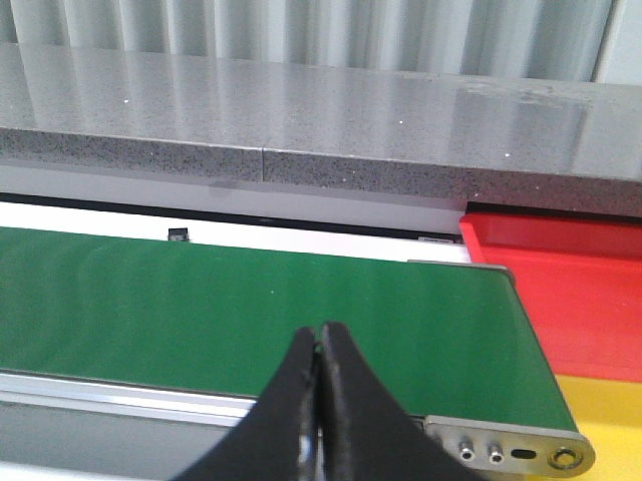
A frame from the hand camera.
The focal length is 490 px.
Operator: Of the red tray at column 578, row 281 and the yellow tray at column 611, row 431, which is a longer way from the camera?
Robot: The red tray.
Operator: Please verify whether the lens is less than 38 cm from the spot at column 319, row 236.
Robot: Nope.
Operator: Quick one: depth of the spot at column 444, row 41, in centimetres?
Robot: 95.7 cm.
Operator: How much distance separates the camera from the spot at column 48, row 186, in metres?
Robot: 0.596 m.
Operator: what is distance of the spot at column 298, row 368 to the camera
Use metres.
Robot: 0.091 m.
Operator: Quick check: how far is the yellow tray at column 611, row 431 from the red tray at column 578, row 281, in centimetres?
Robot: 19.3 cm.
